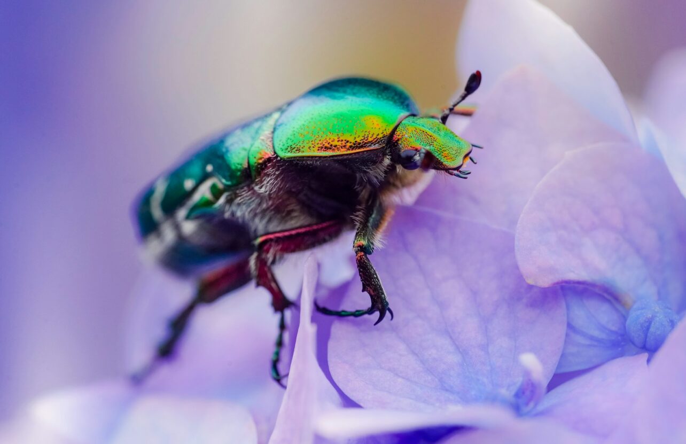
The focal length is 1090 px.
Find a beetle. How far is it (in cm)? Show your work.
Pixel: (296, 191)
Opposite edges: (164, 265), (480, 82)
Span in the image = sqrt((480 - 164)^2 + (265 - 82)^2) = 365 px
Physical span: about 1.9 cm
Depth = focal length * physical span / span in the image = 1090 * 1.9 / 365 = 5.7 cm
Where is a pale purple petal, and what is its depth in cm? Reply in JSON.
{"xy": [446, 319], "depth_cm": 4.5}
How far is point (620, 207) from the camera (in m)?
0.046
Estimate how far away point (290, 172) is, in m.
0.056
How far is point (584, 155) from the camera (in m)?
0.046
